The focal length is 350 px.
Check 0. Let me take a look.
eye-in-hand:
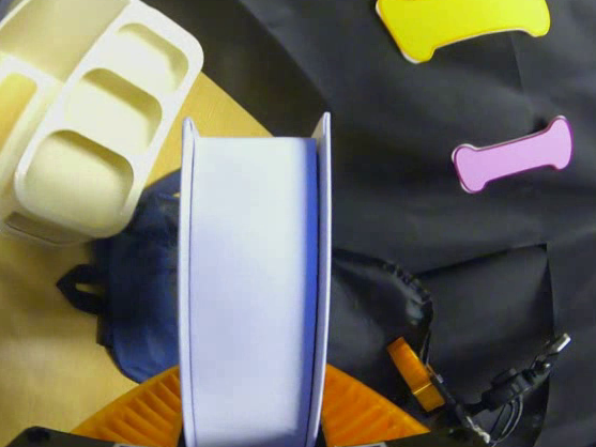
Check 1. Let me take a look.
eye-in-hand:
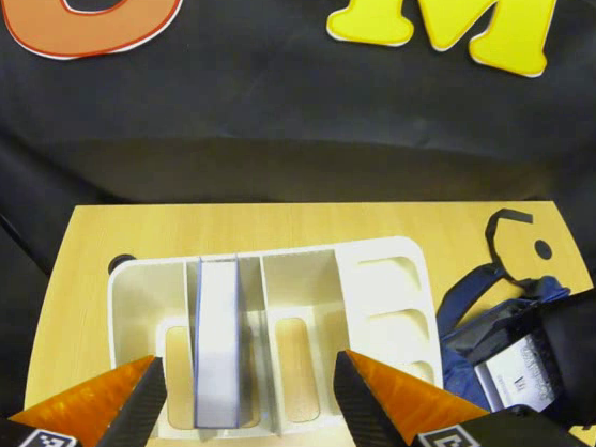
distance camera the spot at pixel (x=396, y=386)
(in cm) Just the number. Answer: 10.9
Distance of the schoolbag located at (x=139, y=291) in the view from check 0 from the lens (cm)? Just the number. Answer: 35.3
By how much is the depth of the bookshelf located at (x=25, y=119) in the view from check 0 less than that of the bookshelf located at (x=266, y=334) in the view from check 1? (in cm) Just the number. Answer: 17.0
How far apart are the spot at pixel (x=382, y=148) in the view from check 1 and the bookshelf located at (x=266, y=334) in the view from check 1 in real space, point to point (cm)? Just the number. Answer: 36.7
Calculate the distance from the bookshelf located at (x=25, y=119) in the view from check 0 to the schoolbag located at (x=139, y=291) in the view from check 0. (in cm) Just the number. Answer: 26.8
